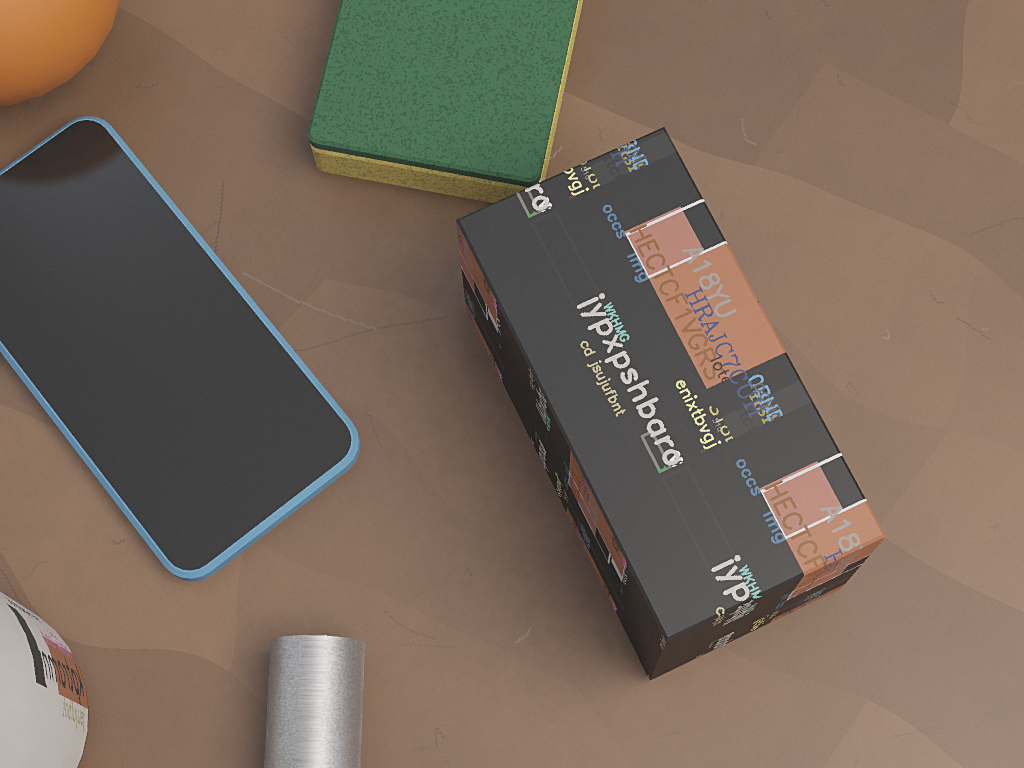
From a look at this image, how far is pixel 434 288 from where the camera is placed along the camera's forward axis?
58.2 cm

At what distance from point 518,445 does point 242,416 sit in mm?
83

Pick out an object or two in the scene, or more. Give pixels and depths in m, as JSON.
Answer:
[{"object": "phone", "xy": [156, 355], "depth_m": 0.569}]

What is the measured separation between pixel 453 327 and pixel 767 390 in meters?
0.12

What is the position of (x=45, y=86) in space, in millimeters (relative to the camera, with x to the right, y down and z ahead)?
(-141, -90, 570)

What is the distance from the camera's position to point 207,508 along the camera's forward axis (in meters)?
0.56

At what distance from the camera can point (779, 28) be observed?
1.987ft

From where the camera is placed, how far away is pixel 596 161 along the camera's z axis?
511 millimetres

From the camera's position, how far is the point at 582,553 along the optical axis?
55.8cm

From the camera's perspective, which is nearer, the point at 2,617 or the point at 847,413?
the point at 2,617

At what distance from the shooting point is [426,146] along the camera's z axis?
0.57m

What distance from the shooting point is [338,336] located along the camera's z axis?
0.58m

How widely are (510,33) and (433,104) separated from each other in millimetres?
33

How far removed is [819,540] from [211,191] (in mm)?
229

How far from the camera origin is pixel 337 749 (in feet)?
1.71

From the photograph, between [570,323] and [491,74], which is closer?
[570,323]

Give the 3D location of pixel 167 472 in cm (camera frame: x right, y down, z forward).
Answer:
(-10.2, 2.6, 55.9)

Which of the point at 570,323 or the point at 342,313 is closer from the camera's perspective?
the point at 570,323
